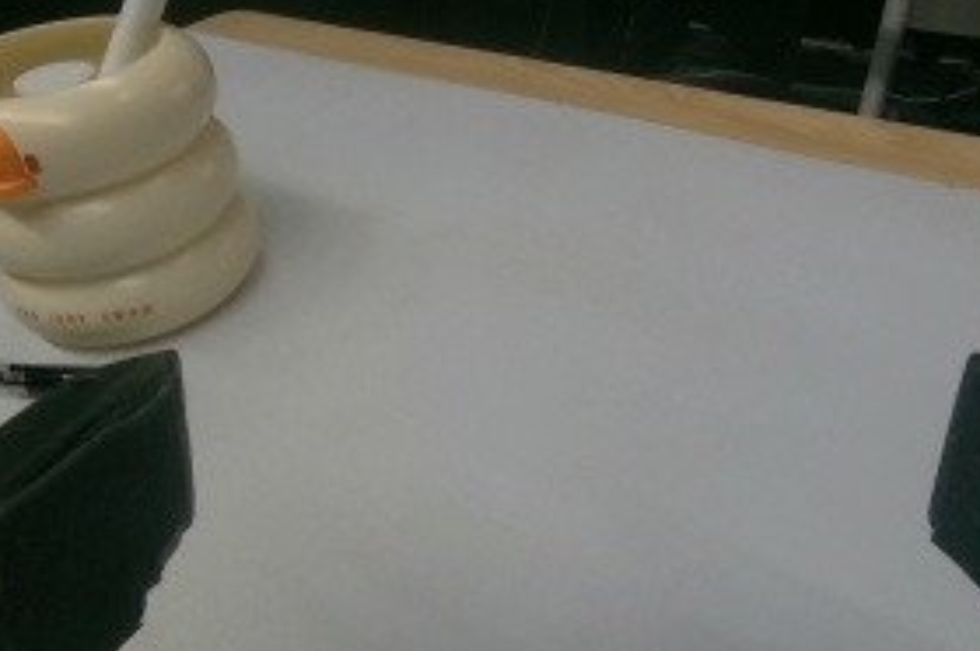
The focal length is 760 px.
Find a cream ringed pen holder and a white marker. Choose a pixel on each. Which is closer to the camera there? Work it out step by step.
Cream ringed pen holder: pixel (89, 173), depth ≈ 24.2 cm
White marker: pixel (141, 19), depth ≈ 27.1 cm
Comparison: 24.2 < 27.1
Closer: cream ringed pen holder
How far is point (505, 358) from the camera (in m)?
0.274
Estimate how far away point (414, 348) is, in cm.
28.2
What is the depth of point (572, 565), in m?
0.209
